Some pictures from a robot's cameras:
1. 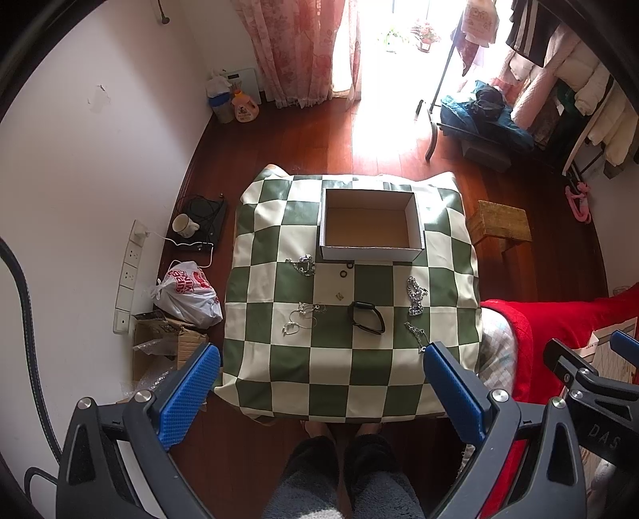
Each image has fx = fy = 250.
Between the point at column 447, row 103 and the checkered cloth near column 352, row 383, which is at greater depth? The more distant is the point at column 447, row 103.
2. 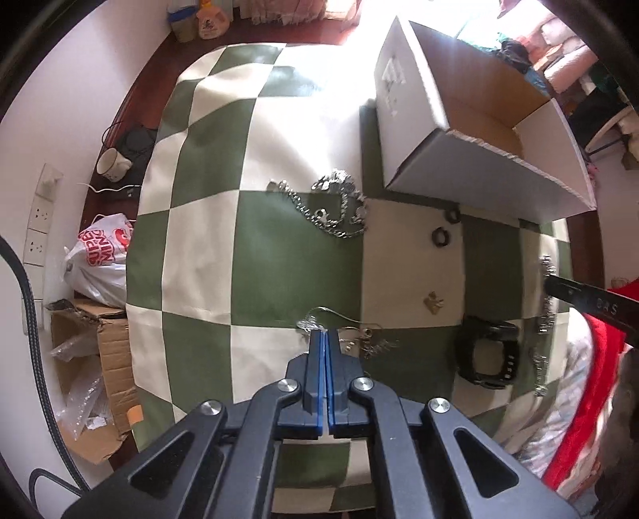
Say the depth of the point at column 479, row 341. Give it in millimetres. The point at column 479, row 341 sits about 149mm away.
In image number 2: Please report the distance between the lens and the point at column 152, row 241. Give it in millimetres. Roughly 164mm from the viewpoint.
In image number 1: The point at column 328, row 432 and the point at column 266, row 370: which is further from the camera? I'd go with the point at column 328, row 432.
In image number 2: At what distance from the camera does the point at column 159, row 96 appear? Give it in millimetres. Somewhere near 597mm.
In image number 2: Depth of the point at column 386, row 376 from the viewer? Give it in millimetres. Looks like 140mm.
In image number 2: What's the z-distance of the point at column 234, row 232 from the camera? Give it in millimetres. It's roughly 136mm from the lens.
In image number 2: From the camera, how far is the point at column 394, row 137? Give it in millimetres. Maybe 123mm.
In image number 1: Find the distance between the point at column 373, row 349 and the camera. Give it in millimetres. 425mm from the camera.
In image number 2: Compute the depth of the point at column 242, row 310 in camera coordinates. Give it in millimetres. 133mm, roughly.
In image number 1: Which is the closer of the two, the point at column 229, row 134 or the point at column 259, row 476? The point at column 259, row 476 is nearer the lens.
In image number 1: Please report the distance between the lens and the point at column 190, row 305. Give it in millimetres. About 820mm.
